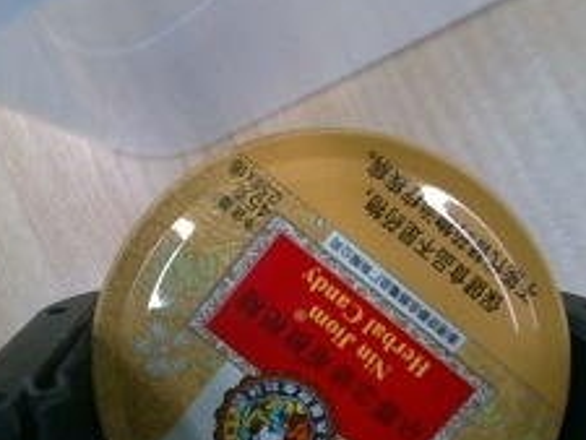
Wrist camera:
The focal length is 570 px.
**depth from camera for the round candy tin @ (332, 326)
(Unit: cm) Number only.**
7

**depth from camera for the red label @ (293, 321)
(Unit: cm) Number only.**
7

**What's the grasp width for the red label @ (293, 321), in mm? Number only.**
13

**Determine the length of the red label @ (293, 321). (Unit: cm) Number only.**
3

